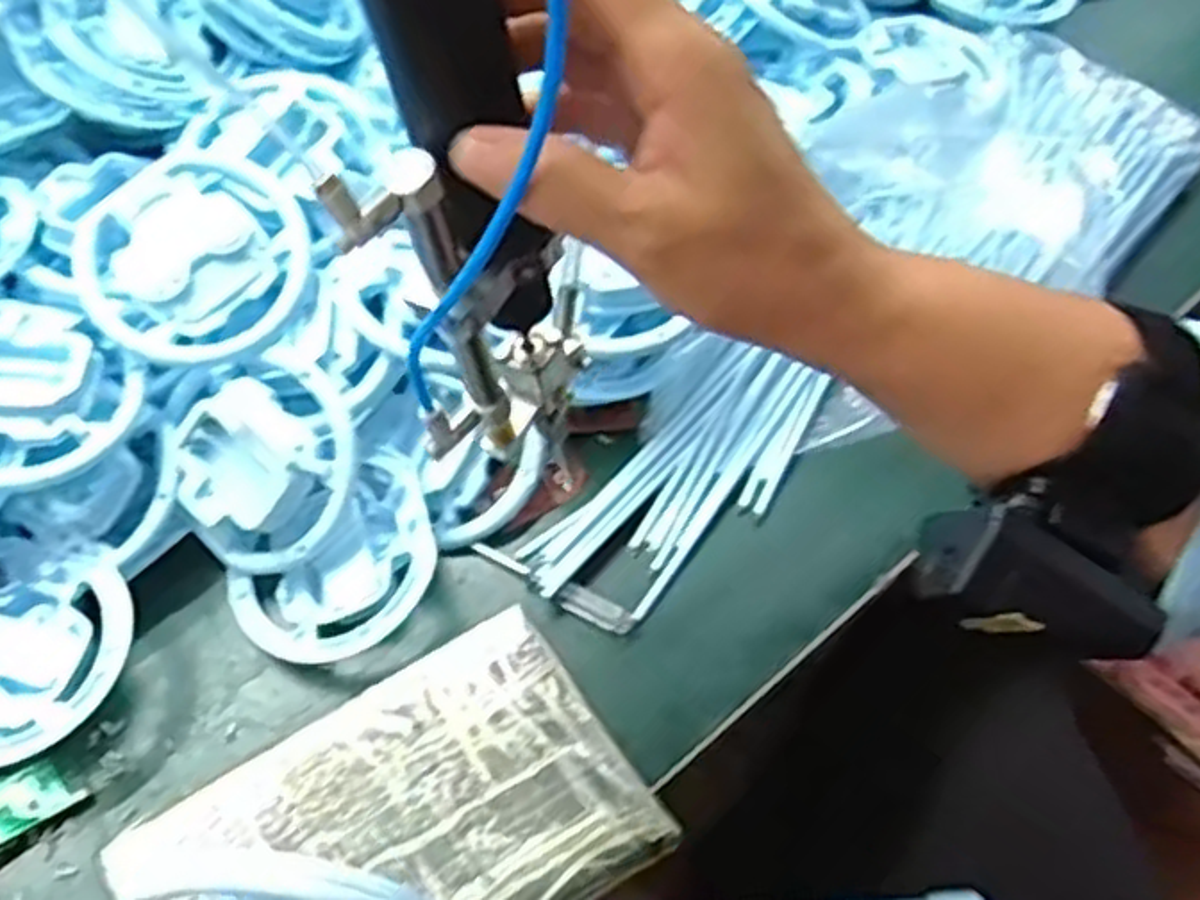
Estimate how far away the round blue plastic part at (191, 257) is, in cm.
51.1
